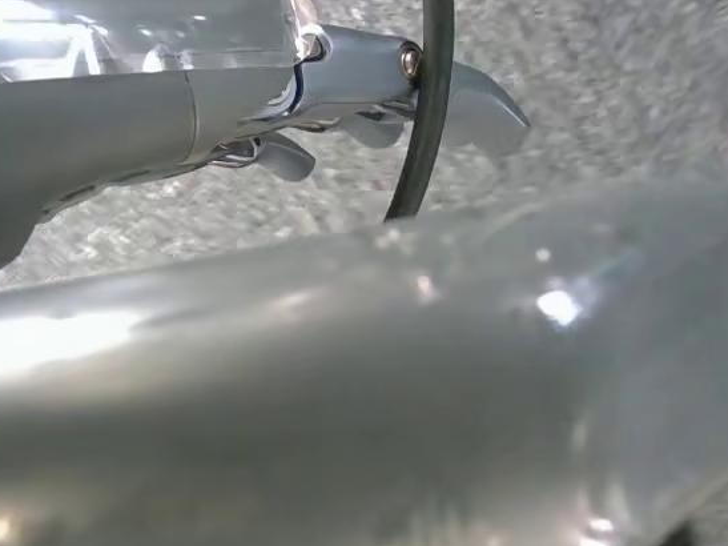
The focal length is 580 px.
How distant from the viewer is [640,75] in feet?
1.902

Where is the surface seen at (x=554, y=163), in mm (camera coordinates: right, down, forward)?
(207, -119, 622)

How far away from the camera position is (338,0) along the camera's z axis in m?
0.672

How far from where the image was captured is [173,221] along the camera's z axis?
31.60 inches

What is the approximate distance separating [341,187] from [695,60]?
15.77 inches

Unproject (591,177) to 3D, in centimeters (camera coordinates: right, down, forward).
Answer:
(24.3, -10.1, 61.1)

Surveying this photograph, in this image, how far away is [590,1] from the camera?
1.917 feet

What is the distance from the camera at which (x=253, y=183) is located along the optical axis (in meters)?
0.753

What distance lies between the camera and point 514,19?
61.2 centimetres

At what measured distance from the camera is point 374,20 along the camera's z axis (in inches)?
26.12

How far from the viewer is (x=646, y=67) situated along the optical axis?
0.577 meters

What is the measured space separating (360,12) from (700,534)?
2.329 ft

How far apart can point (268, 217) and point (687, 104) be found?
49.5 centimetres

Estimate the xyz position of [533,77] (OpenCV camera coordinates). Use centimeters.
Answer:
(18.2, -20.9, 61.6)

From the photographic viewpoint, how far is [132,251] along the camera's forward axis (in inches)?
32.77
